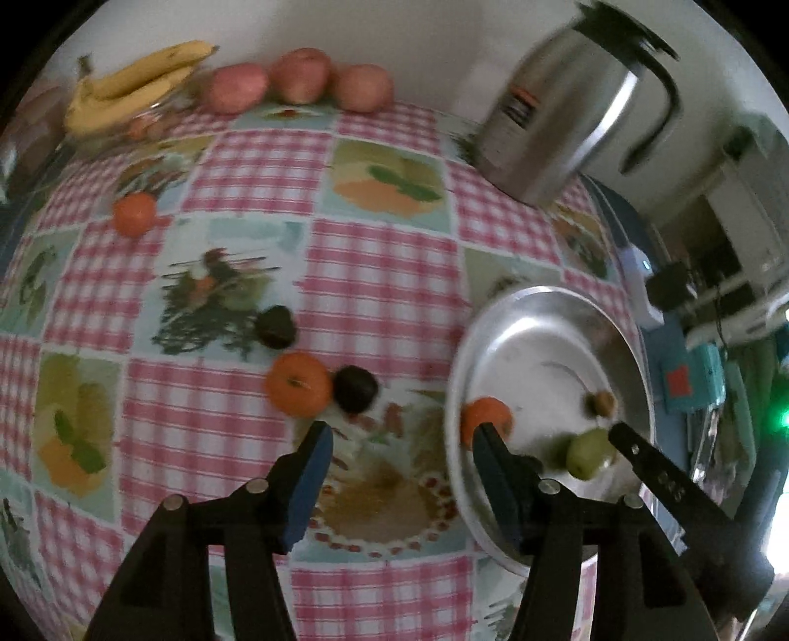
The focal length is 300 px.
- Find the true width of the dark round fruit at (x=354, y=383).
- 2.5 centimetres
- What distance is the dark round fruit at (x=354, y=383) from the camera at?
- 16.3 centimetres
